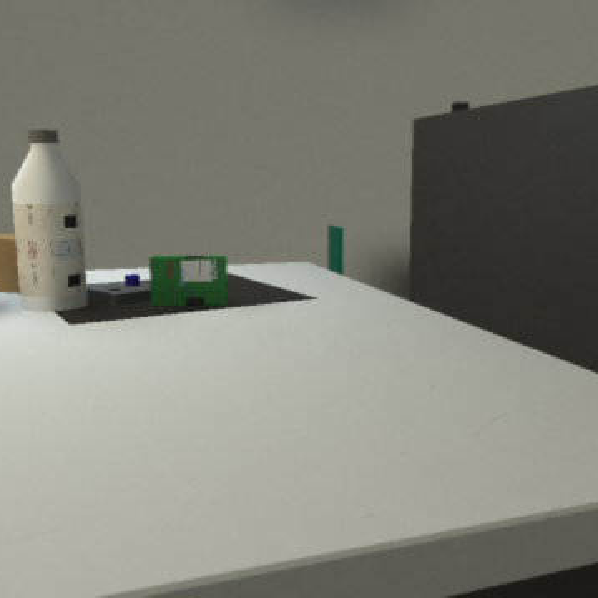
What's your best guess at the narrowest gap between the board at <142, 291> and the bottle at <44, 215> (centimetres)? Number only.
1.0
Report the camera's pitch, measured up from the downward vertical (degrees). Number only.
80
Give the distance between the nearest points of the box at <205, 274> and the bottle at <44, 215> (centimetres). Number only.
7.3
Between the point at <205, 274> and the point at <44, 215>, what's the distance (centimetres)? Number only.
17.6
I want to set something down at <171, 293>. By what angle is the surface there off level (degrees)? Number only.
90
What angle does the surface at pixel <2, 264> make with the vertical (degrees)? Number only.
0
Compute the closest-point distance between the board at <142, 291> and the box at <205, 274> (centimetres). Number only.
2.0
